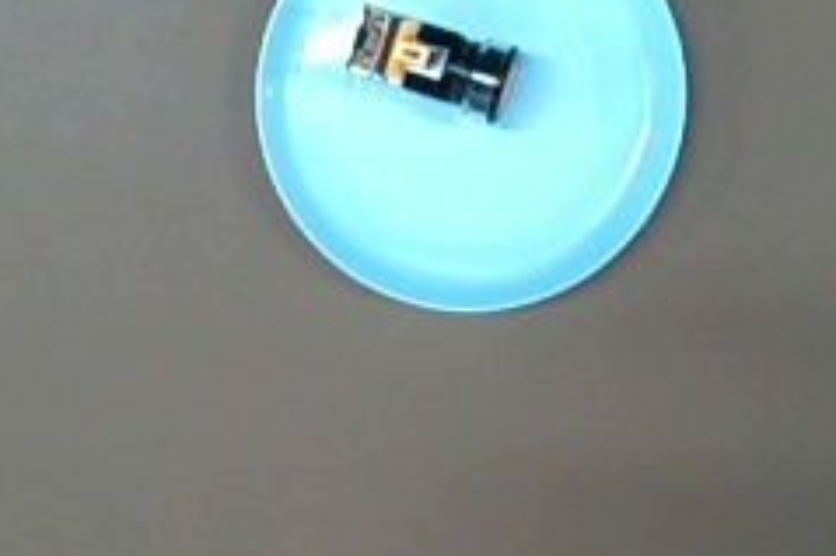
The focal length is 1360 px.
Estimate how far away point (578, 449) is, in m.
0.618
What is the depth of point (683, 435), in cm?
61.6
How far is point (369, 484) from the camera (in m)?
0.624
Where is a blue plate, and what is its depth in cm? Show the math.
Location: (442, 208)
Edges: (257, 94), (683, 94)
Size in the image = 683 - 257 = 426 px
Actual size ~ 18.5 cm
Distance from the camera = focal length * actual size / size in the image = 1360 * 18.5 / 426 = 59.1 cm
